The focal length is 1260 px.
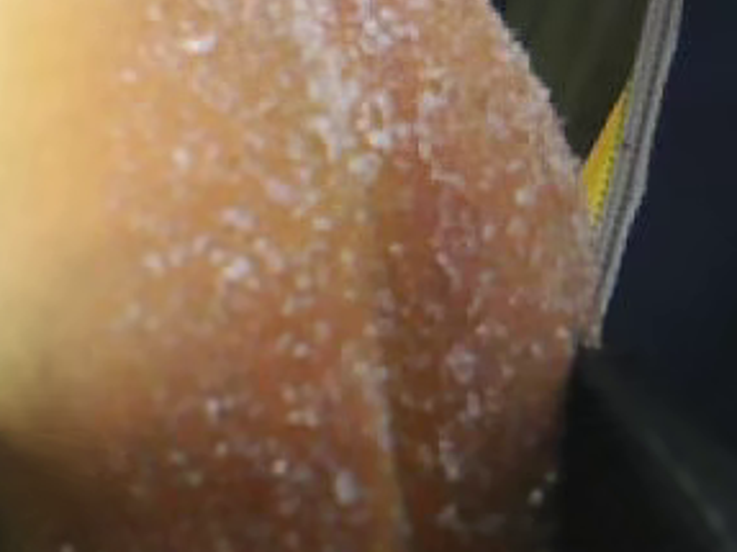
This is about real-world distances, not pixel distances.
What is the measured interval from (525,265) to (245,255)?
0.027 metres

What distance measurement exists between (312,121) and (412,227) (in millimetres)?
12

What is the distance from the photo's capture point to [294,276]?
9.6 centimetres

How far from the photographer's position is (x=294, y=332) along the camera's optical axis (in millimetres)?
96

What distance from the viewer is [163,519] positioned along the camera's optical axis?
9.6 centimetres

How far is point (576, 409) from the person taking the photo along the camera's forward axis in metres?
0.112

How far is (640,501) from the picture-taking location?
3.89 inches

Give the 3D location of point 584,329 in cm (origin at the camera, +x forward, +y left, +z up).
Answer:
(12.0, -2.0, -0.5)

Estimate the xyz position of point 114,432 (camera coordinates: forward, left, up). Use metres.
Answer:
(0.095, 0.019, -0.012)

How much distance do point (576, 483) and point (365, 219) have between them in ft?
0.104

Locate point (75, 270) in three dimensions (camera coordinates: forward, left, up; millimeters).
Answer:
(95, 22, 0)

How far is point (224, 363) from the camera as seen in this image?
9.5 cm

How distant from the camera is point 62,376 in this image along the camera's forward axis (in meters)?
0.096

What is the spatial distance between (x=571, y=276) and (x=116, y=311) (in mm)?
44

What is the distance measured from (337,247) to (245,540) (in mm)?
23

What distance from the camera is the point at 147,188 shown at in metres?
0.095

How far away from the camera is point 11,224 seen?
0.317 feet

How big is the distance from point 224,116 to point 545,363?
1.42 inches
